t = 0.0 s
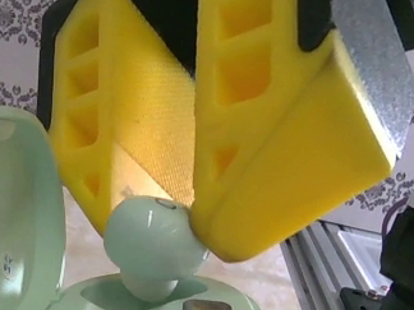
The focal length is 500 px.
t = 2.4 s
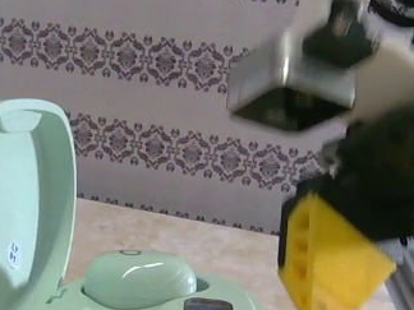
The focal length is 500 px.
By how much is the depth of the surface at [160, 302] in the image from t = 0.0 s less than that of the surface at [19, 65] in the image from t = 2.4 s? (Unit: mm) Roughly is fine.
694 millimeters

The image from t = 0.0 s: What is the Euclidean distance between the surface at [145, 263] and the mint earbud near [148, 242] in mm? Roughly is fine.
4 millimeters

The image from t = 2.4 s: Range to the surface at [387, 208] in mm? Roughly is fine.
262 millimeters

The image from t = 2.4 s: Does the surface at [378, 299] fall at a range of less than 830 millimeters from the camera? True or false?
True

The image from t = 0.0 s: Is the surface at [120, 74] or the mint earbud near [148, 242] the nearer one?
The mint earbud near [148, 242]

